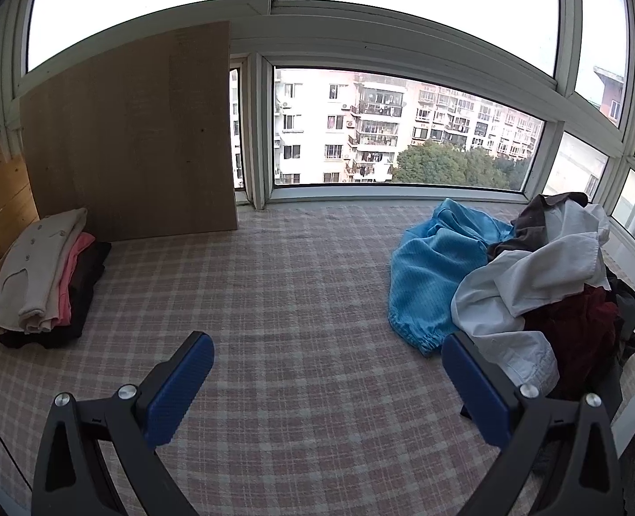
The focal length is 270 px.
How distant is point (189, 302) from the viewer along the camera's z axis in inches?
15.33

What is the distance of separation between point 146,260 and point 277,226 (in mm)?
276

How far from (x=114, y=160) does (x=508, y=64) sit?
3.147 ft

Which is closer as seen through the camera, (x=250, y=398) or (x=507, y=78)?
(x=250, y=398)

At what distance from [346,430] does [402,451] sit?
7.0cm

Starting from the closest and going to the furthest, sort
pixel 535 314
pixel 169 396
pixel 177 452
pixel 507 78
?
1. pixel 169 396
2. pixel 177 452
3. pixel 535 314
4. pixel 507 78

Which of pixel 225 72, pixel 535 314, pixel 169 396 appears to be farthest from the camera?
pixel 225 72

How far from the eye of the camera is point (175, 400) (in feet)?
0.25

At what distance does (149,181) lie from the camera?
0.45m

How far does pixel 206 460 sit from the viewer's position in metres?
0.22

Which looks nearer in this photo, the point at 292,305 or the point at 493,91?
the point at 292,305

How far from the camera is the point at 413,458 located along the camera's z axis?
0.23 meters

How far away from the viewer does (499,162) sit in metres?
0.68

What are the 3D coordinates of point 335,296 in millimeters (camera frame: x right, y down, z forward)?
(27, 59, 416)

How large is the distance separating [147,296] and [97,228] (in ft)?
0.88

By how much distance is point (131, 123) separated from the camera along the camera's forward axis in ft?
1.23

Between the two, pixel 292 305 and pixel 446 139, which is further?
pixel 446 139

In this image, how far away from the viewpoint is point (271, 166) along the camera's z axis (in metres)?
0.59

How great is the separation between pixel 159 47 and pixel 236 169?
1.098ft

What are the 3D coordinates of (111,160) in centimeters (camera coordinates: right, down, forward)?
(-41.1, -18.9, 40.3)

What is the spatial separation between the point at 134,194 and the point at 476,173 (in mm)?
896

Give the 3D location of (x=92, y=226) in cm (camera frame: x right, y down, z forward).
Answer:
(-51.7, -6.9, 46.5)

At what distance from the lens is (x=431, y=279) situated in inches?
16.14
